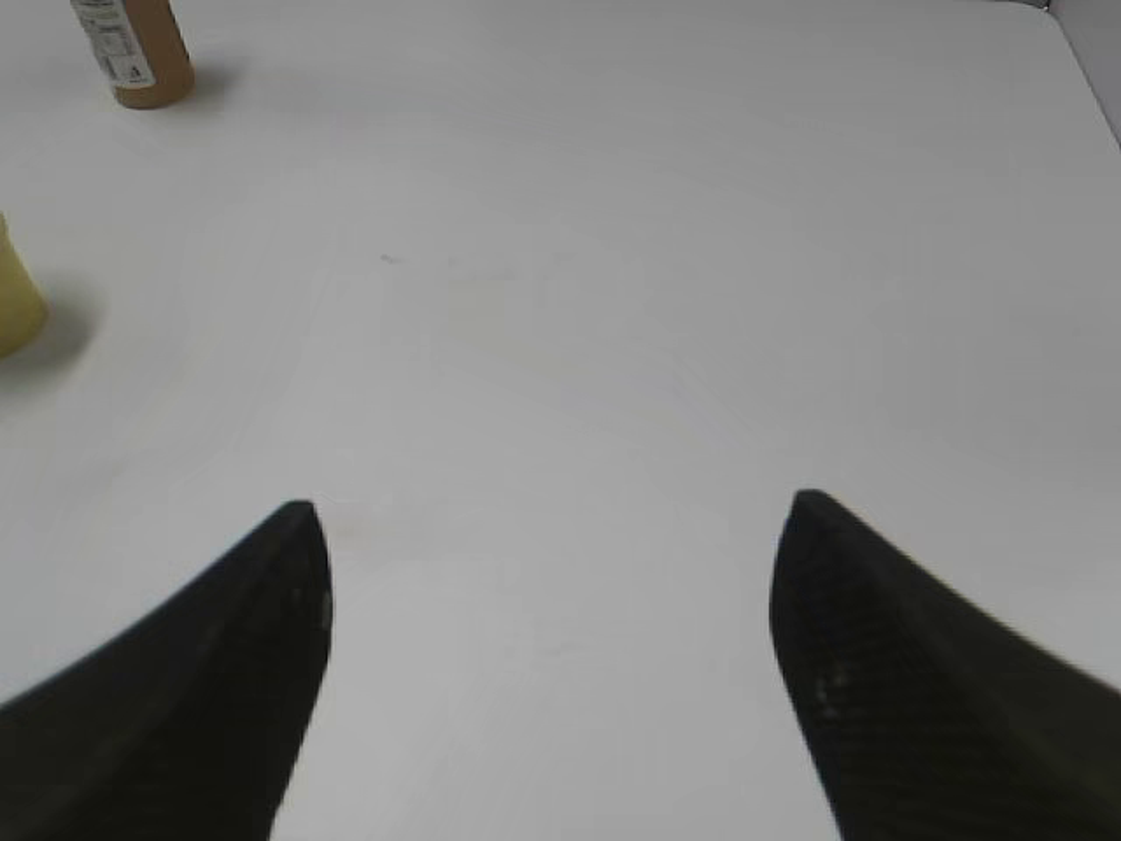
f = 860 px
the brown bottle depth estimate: 502mm
